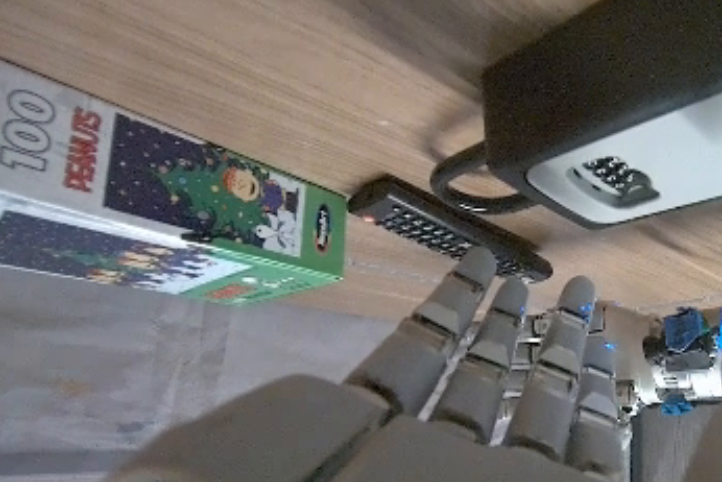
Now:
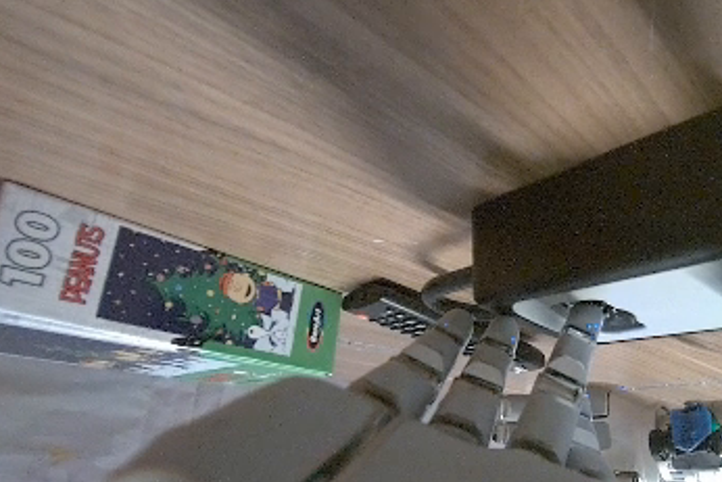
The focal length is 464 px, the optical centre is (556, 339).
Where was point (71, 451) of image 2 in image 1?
[87, 385]
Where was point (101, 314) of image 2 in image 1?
[108, 203]
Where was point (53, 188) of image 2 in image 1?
[43, 66]
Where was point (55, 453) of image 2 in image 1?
[71, 387]
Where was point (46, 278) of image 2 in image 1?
[48, 163]
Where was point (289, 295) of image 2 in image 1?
[293, 195]
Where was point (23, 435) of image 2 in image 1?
[37, 369]
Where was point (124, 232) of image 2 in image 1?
[120, 120]
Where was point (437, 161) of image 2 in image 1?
[447, 5]
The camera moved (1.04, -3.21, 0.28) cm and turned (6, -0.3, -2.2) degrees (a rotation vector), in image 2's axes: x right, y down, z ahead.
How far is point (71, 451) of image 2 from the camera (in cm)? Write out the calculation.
Same point in image 1: (87, 385)
Lens distortion: small, but non-square pixels can throw off triangulation
Estimated depth: about 49.9 cm
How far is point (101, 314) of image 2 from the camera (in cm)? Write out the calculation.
Same point in image 1: (108, 203)
Lens distortion: small, but non-square pixels can throw off triangulation
Estimated depth: about 22.0 cm
